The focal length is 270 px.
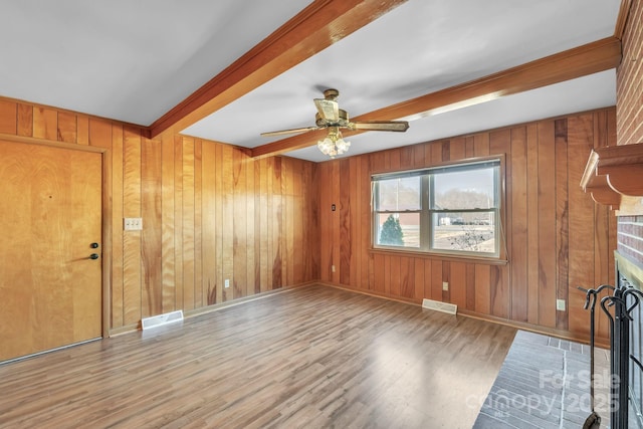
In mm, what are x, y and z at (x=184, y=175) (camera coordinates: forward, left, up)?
(3592, 1810, 517)

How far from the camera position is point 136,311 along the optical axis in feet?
10.4

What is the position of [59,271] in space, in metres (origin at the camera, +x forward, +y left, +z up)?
(2.73, 2.62, -0.57)

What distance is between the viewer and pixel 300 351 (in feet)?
8.55

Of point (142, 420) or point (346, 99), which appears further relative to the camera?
point (346, 99)

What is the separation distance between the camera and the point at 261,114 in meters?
2.82

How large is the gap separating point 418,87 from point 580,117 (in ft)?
6.32

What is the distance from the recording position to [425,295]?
388 centimetres

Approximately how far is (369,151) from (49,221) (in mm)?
4030

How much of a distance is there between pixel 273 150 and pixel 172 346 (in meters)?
2.68

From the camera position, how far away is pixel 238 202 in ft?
13.7

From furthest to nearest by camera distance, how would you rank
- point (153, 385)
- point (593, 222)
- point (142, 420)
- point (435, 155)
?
1. point (435, 155)
2. point (593, 222)
3. point (153, 385)
4. point (142, 420)

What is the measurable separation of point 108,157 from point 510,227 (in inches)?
183

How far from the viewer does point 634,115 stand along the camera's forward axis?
136cm

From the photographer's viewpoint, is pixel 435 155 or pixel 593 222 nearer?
pixel 593 222

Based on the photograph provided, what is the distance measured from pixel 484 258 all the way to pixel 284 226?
306 cm

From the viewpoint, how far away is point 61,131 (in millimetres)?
2713

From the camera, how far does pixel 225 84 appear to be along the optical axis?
2.00 m

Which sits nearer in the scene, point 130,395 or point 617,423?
point 617,423

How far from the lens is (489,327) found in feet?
10.3

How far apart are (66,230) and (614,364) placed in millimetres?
4377

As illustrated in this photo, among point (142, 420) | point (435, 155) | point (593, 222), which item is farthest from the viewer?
point (435, 155)

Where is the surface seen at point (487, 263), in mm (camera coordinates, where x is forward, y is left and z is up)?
(3357, -2051, -607)
